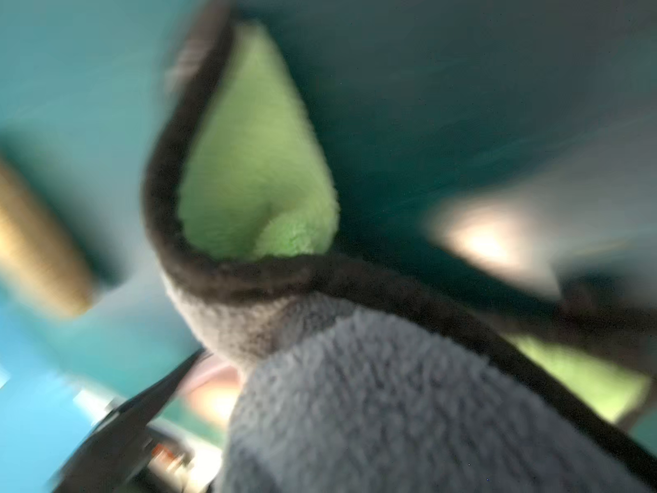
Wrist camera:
- Let me know the depth of the spot at pixel (611, 291). Give it in cm. Reply in plain English.
- Measured from the camera, the spot at pixel (611, 291) is 9.1 cm away.
- Please identify which of the spot at pixel (621, 166) and the spot at pixel (566, 349) is nearest the camera. Reply in plain English.
- In the comparison between the spot at pixel (621, 166) and the spot at pixel (566, 349), the closer to the camera is the spot at pixel (621, 166).
- What's the z-distance of the spot at pixel (595, 206) from the camera, in cm? Reply in plain English.
- Along the camera's viewing axis, the spot at pixel (595, 206) is 8.2 cm out.
- What distance is the spot at pixel (539, 67) from the camera at, in cm? Reply in plain English.
- The spot at pixel (539, 67) sits 7.2 cm from the camera.
- the camera and the spot at pixel (367, 143) less than 4 cm apart?
- No
- What's the camera's distance to the spot at pixel (33, 351), in cm? Reply in plain English.
- In this image, the depth of the spot at pixel (33, 351) is roughly 51.8 cm.
